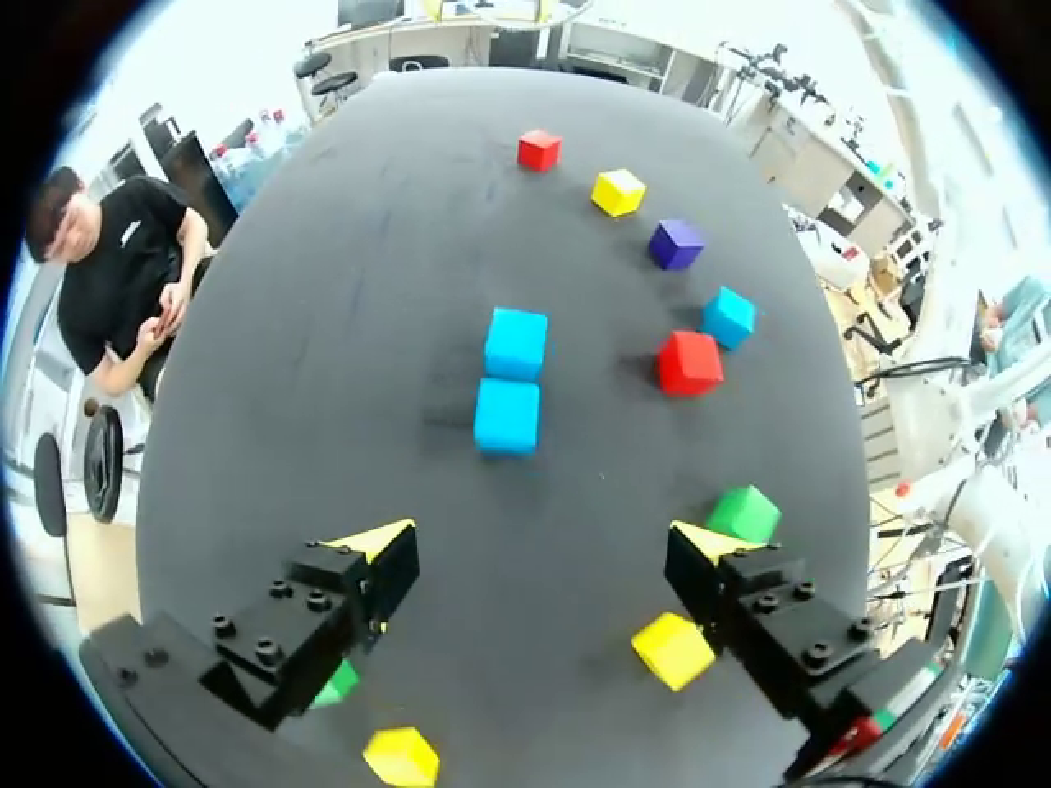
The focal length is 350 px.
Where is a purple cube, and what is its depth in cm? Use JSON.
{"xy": [677, 245], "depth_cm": 22.8}
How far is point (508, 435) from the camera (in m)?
0.17
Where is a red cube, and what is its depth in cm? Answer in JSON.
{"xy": [687, 360], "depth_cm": 19.3}
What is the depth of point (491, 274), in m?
0.23
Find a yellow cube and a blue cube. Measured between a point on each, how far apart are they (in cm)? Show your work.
Yellow cube: at (674, 647), depth ≈ 13.7 cm
Blue cube: at (509, 403), depth ≈ 17.2 cm
Difference in the image plane ≈ 15.3 cm
Depth difference = 17.2 - 13.7 = 3.5 cm
Straight-line distance = sqrt(difference in the image plane^2 + depth difference^2) = sqrt(15.3^2 + 3.5^2) = 15.7 cm
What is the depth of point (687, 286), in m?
0.25
